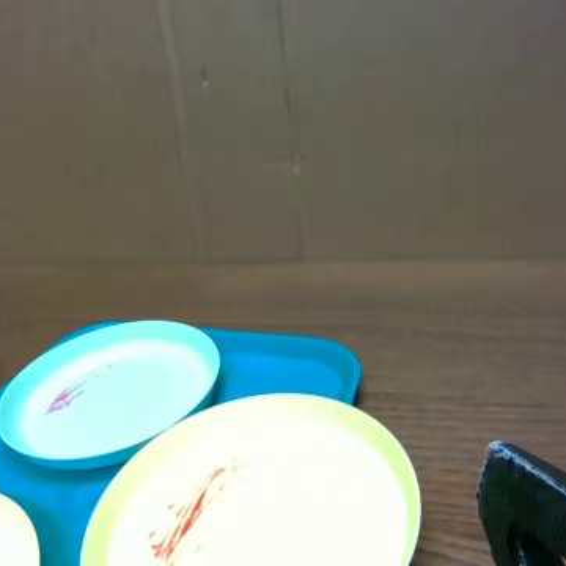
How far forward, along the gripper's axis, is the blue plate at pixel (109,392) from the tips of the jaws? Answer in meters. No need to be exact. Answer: 0.30 meters
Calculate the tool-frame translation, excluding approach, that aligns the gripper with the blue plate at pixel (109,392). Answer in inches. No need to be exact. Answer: left: 4 inches, then down: 8 inches
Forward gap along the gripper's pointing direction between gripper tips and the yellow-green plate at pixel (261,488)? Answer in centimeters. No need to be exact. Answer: 17 centimeters
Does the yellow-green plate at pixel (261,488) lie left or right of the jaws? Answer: right
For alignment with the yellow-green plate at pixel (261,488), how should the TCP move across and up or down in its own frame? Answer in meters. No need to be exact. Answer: right: 0.02 meters, then down: 0.18 meters
